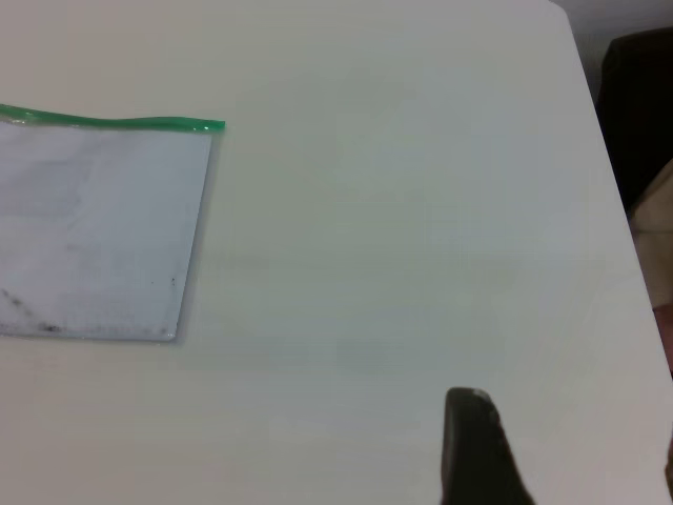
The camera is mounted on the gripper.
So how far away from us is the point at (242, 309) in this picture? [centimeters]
52.5 centimeters or so.
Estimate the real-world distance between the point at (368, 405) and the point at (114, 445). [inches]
They're about 7.4 inches apart.
